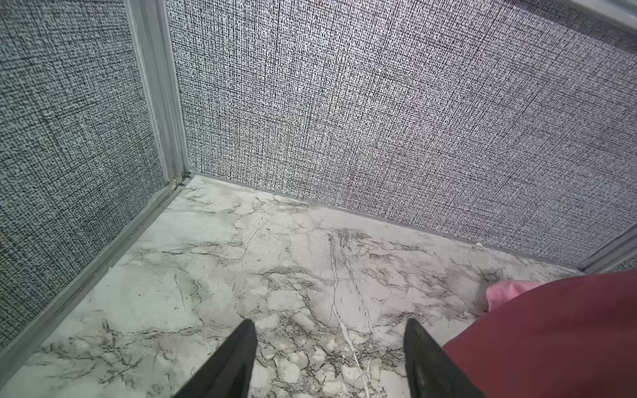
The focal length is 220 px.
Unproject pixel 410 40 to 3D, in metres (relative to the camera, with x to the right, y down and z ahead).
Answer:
(0.146, -0.269, 0.391)

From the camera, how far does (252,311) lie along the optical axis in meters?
0.340

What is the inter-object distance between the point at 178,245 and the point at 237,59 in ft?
1.102

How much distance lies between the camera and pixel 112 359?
0.863 ft

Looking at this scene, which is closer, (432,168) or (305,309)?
(305,309)

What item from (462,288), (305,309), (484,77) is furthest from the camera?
(462,288)

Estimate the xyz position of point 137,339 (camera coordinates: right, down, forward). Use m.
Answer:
(-0.241, 0.160, 0.281)

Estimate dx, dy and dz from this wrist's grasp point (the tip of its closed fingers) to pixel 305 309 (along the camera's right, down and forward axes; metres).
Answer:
(-0.036, 0.110, 0.270)

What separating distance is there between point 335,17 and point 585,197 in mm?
720

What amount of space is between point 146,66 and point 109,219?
0.872ft

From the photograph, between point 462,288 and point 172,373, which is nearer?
point 172,373

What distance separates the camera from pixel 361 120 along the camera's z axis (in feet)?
1.568

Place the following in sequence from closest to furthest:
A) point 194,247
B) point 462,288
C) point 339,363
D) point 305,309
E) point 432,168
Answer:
point 339,363
point 305,309
point 194,247
point 462,288
point 432,168

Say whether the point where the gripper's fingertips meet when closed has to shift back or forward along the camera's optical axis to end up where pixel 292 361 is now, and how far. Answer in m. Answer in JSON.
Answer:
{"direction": "forward", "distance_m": 0.213}

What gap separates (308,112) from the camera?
473mm

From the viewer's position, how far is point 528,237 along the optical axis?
0.642 metres

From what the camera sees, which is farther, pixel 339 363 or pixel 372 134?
pixel 372 134

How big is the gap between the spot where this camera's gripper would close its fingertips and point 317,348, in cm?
27.6

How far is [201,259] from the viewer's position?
37.6 cm

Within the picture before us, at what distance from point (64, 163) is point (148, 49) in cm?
22.2

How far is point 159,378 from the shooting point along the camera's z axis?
26.1cm

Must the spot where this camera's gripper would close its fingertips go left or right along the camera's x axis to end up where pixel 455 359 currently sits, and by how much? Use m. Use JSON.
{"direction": "right", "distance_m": 0.100}

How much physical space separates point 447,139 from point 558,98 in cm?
20.3

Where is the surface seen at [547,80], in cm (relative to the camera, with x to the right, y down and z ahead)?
(41.4, -21.9, 41.8)

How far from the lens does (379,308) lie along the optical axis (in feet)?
1.309

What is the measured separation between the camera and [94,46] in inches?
12.40

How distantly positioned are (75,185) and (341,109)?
0.455m
